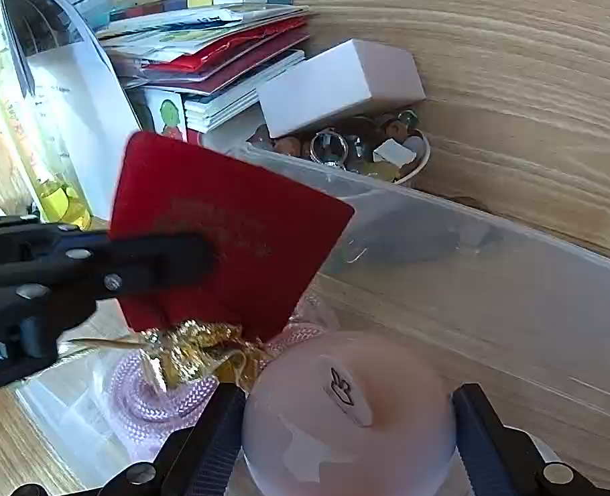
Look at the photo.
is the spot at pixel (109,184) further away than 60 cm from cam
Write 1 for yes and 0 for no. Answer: 0
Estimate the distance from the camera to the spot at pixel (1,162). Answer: 32.6 cm
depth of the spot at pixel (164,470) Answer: 7.4 cm
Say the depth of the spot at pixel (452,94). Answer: 23.6 cm
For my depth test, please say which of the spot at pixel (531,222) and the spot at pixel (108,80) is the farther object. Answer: The spot at pixel (531,222)
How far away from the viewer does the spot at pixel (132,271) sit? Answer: 11.8 cm
